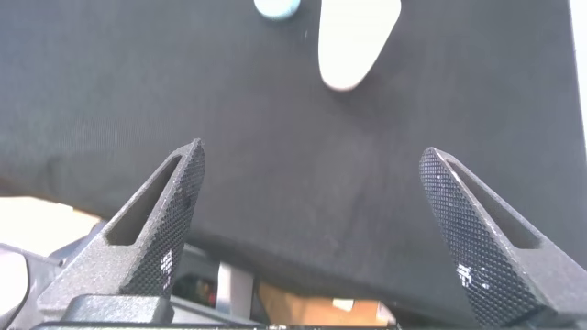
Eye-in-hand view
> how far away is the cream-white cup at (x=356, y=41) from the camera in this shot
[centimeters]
29.1 centimeters
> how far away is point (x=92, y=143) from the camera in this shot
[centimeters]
33.7 centimeters
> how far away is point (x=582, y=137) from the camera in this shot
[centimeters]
36.1 centimeters
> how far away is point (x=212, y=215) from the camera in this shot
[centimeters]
30.6 centimeters
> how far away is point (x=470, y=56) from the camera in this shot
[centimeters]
41.3 centimeters
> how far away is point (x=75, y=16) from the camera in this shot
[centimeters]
41.9 centimeters
